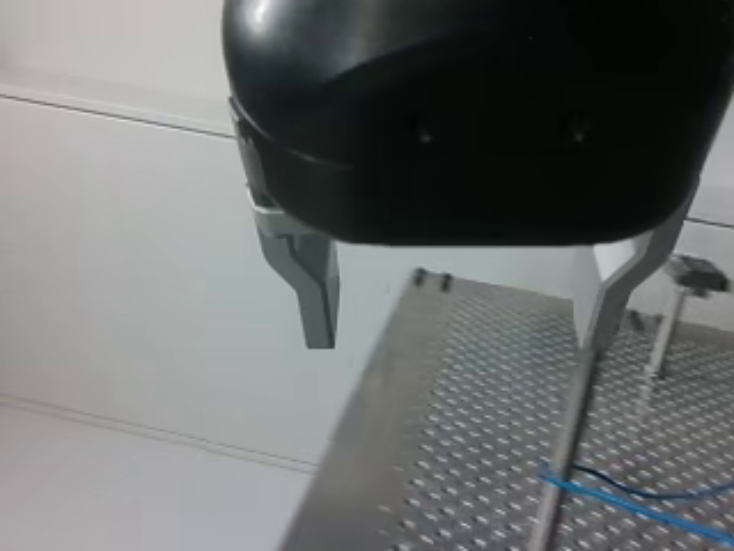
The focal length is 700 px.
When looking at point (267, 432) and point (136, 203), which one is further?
point (267, 432)

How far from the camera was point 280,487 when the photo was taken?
1448 mm

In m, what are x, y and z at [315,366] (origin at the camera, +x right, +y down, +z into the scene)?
(-0.104, 0.184, 1.415)

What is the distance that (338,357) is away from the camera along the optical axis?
1.395 m

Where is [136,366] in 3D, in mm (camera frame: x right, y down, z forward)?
(-488, 193, 1509)

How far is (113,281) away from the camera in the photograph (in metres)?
1.445

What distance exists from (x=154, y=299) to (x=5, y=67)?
0.650 m

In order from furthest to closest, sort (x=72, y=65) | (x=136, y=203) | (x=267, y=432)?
(x=72, y=65), (x=267, y=432), (x=136, y=203)

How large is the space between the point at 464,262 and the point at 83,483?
0.857 meters

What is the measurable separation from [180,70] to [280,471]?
0.894m

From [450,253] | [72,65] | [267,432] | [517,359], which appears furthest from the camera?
[72,65]

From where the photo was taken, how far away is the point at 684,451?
0.506 metres

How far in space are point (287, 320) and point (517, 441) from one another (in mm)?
941

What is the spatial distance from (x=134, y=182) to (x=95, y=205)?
0.331 feet

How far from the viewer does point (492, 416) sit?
20.44 inches

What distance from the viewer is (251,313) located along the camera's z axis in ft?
4.606

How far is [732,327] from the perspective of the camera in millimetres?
1192

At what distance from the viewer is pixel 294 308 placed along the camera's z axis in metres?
1.379

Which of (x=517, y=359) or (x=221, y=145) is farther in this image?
(x=221, y=145)

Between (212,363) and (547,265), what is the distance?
0.713 metres

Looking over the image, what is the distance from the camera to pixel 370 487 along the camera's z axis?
0.421 meters

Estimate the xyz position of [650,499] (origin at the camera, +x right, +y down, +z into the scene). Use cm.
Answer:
(18.6, 14.7, 44.5)

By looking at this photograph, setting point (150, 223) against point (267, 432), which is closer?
point (150, 223)
